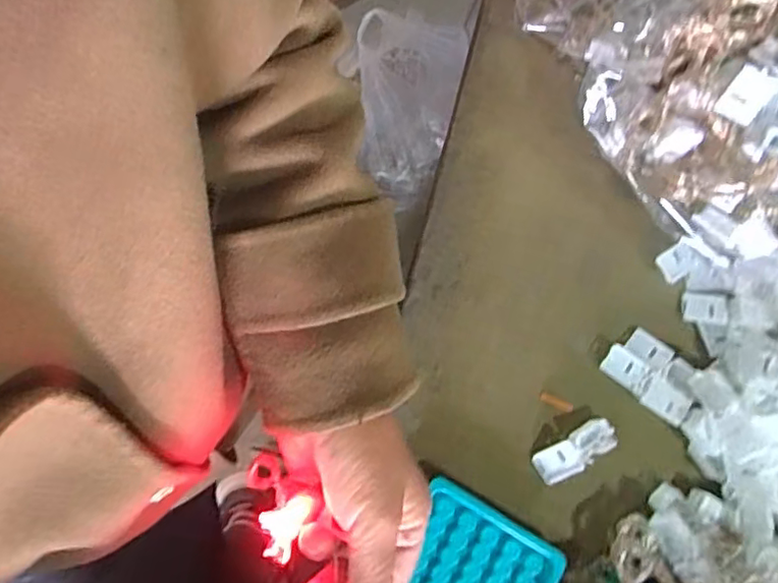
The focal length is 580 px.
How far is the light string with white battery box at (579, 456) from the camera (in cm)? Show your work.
Opposite edges: (538, 475), (614, 427)
True size ≈ 5.9 cm
Size in the image = √((614 − 538)² + (475 − 427)²) = 90 px
Depth = focal length × true size / size in the image = 580 × 5.9 / 90 = 38.0 cm
